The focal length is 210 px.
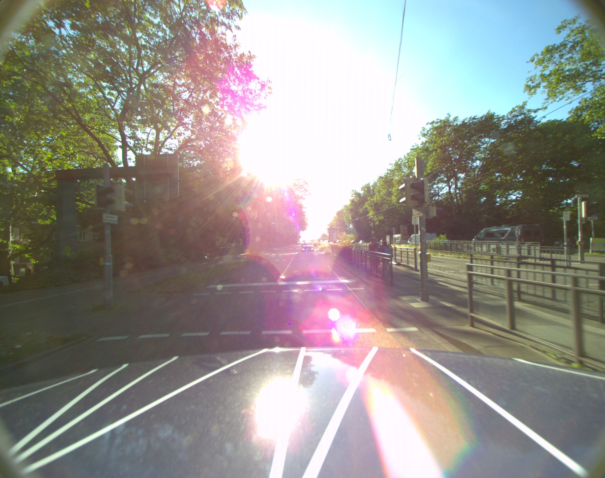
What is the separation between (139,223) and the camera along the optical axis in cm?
1518

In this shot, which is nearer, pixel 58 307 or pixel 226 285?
pixel 58 307

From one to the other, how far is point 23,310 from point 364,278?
10.4 metres

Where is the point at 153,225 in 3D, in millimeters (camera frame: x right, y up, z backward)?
(-9768, 1055, -13843)

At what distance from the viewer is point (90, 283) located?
901cm

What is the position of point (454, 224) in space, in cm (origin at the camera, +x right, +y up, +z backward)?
(2544, 279, -3584)

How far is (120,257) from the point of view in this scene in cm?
1092

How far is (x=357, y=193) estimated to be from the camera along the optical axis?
68.4 meters

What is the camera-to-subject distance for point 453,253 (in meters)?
20.1

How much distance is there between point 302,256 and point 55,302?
17.2 metres

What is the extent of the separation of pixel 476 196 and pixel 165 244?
39.2 m

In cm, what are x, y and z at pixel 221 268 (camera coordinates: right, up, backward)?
(-503, -169, -1306)

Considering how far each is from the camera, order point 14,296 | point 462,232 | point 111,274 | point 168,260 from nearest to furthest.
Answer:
1. point 14,296
2. point 111,274
3. point 168,260
4. point 462,232

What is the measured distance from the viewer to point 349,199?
7597 cm

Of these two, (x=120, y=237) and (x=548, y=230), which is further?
(x=548, y=230)

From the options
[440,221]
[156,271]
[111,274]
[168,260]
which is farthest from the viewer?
[440,221]

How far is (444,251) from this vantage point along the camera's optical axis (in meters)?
21.2

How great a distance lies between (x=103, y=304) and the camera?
242 inches

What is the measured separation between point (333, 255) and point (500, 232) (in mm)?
17079

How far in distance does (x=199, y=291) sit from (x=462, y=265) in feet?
48.6

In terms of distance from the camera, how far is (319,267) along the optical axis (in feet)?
45.2

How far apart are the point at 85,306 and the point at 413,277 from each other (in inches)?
444

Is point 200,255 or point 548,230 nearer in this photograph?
point 200,255
